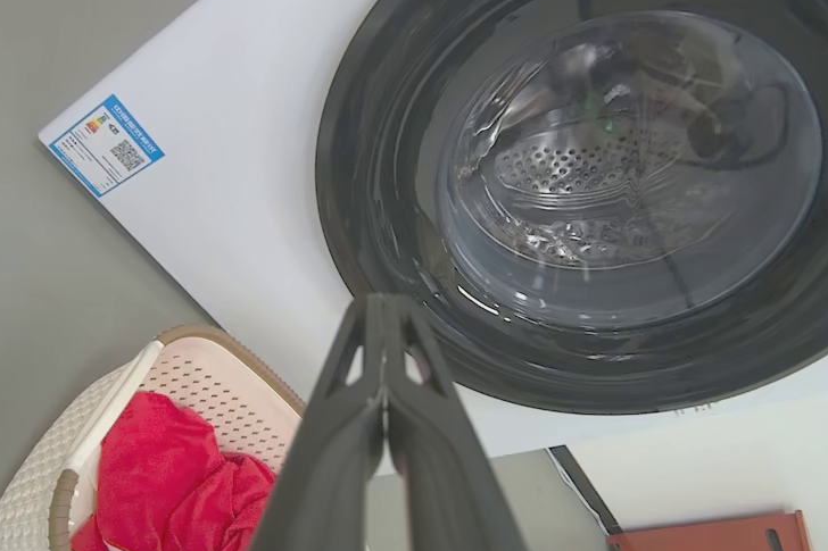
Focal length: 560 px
- how wide the blue-edged label located at (107, 147) is?
A: 3.3cm B: 7.1cm
- B
- For this image, determine the depth of the white washer located at (214, 99).
A: 31.3cm B: 49.6cm
- B
- The basket located at (193, 366) — depth?
A: 53.2cm B: 37.9cm
- A
